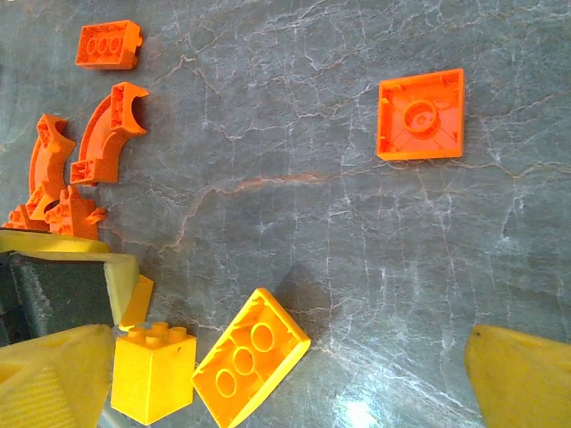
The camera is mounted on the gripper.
Toward the orange square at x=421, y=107: must the yellow brick at x=153, y=370 shift left or right in the frame?
Answer: right
Down or up — which way should the gripper shift in the frame to retreat from the yellow brick at x=153, y=370?
Answer: up
If the robot picked up the orange square, which way would it have to carry it in the image to reach the yellow brick at x=153, y=370, down or up?
Answer: down
